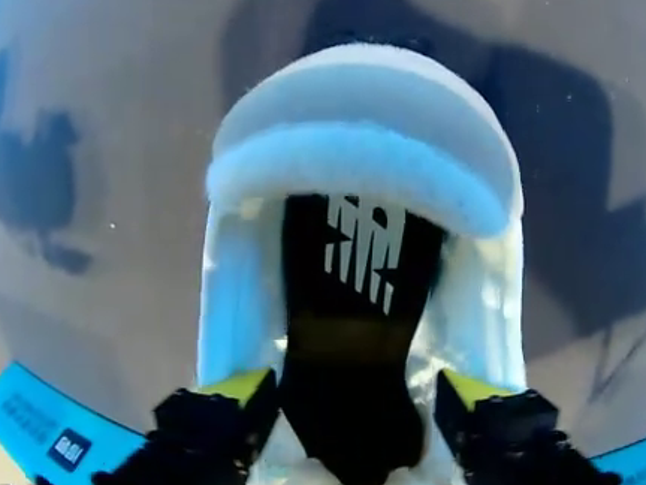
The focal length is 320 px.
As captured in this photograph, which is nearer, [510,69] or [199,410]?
[199,410]

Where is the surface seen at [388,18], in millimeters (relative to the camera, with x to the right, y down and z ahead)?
(28, -109, 124)

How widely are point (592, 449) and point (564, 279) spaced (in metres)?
0.261

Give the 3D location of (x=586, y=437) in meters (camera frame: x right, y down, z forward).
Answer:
(0.260, 0.199, 0.188)

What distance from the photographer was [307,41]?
0.439 ft

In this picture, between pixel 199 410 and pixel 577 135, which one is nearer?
pixel 199 410

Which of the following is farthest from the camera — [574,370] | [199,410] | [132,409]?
[132,409]

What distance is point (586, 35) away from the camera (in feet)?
0.331

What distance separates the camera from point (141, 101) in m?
0.155

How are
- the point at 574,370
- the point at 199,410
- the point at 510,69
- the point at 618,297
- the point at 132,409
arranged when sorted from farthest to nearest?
the point at 132,409 > the point at 574,370 > the point at 618,297 > the point at 510,69 > the point at 199,410

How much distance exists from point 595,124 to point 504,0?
8.5 cm

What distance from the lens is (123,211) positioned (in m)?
0.180

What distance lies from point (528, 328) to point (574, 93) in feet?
0.473

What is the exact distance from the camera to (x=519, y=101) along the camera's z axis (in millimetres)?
125

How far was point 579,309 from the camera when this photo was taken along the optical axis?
0.152 m

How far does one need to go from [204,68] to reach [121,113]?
0.066 m

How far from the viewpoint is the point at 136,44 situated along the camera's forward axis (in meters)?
0.144

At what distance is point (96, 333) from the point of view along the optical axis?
22.5 cm

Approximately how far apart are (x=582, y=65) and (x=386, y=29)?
112mm

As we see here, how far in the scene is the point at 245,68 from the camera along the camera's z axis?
142 mm

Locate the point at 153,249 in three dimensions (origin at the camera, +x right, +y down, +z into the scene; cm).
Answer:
(-11.0, 0.4, 18.4)

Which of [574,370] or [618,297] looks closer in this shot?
[618,297]

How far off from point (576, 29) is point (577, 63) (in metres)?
0.023
